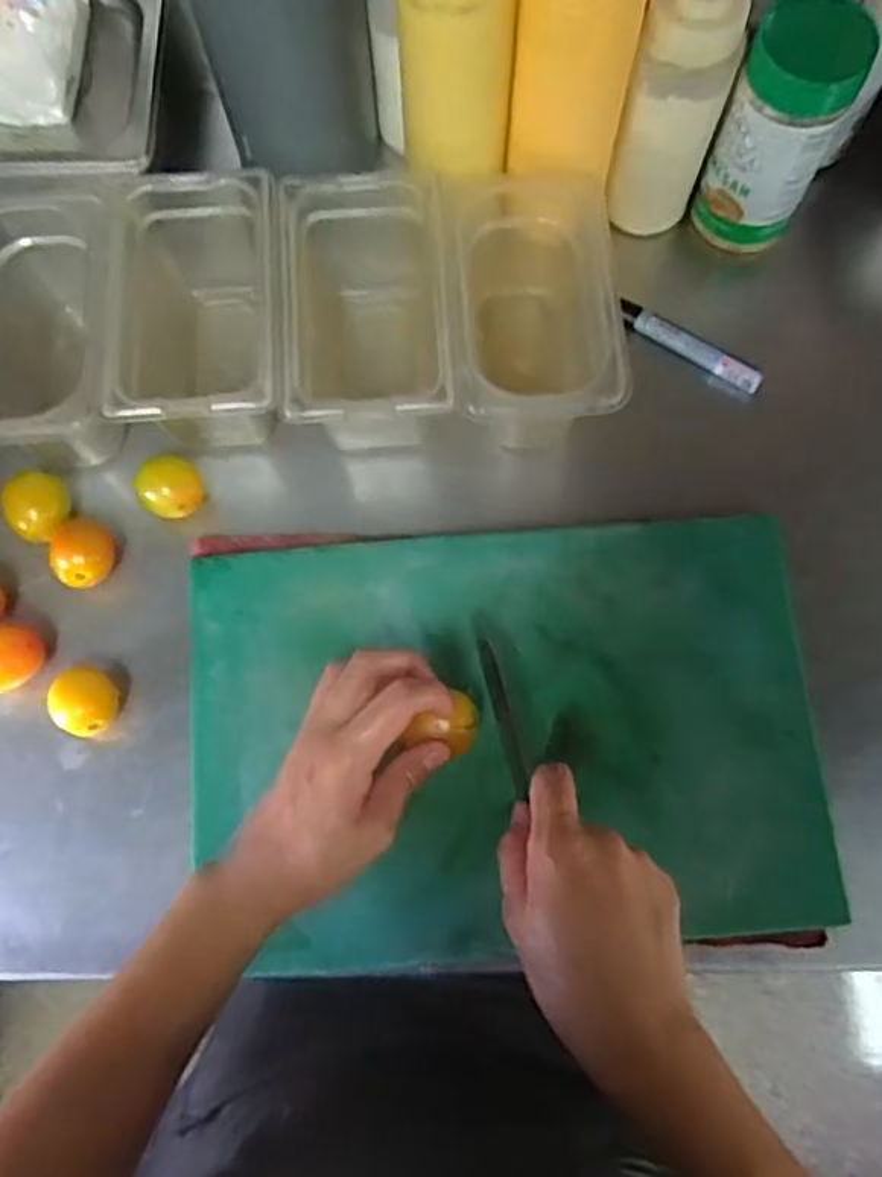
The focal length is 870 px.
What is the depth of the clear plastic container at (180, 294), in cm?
58.8
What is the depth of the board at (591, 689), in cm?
54.3
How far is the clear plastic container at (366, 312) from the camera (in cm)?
59.5
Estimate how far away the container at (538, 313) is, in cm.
59.3
